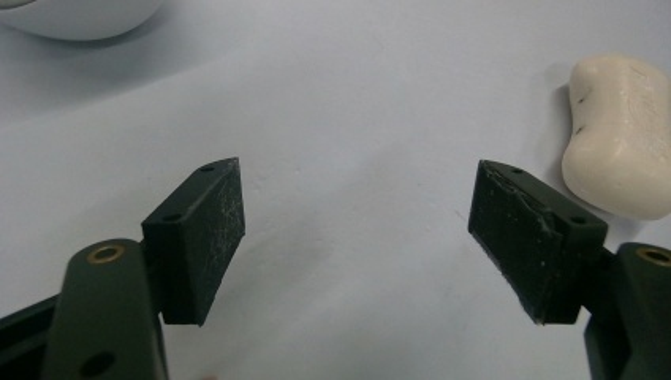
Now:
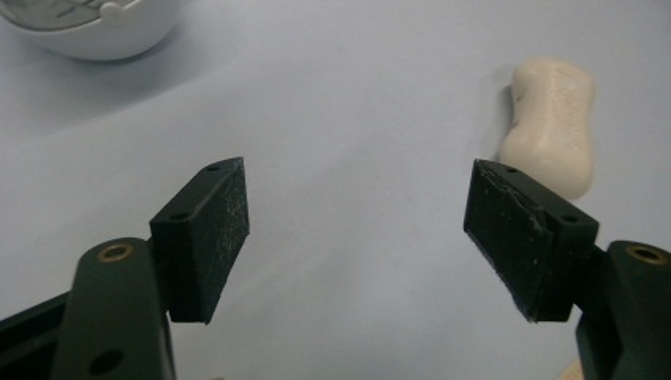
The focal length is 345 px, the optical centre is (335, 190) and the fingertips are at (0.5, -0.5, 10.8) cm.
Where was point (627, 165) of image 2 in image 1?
out of view
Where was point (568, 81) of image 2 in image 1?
[645, 81]
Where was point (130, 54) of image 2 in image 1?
[113, 34]
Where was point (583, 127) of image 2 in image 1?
[666, 134]
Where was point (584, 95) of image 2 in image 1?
[664, 98]
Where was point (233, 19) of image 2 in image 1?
[237, 3]
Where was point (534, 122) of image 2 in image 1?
[606, 127]
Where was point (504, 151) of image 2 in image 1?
[568, 160]
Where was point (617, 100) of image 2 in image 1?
out of view
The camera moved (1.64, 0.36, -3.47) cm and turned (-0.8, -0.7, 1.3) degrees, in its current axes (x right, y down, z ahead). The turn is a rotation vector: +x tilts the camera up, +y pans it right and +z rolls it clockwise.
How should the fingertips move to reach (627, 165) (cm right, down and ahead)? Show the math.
Match in image 1: out of view, so can't triangulate
Depth ≈ 22.5 cm
Right of the camera ≈ 19.3 cm
Down from the camera ≈ -1.6 cm
From the fingertips = (right, down, depth) - fingertips = (19.3, -1.6, 22.5) - (0.5, -0.5, 10.8) = (18.8, -1.1, 11.7) cm
Is that point where the fingertips would close? no
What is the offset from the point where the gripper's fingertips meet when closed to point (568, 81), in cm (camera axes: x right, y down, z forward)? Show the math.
Match in image 1: (645, 81)
Lens distortion: small
With the camera's turn undone = (645, 81) rotated by (0.8, 0.7, -1.3) degrees = (652, 67)
Parallax in x = 652 - 568 = 84 px
Pixels from centre = 652 - 335 = 317 px
Depth = (focal length · move right - pixels from centre · move ahead) / parallax = (345 · 1.64 - 317 · (-3.47)) / 84 = (565.8 - (-1099.99)) / 84 = 1665.79 / 84 = 19.8 cm
Right of the camera ≈ 13.5 cm
Down from the camera ≈ -6.4 cm
From the fingertips = (right, down, depth) - fingertips = (13.5, -6.4, 19.8) - (0.5, -0.5, 10.8) = (13.0, -5.9, 9.0) cm
Is that point where the fingertips would close? no
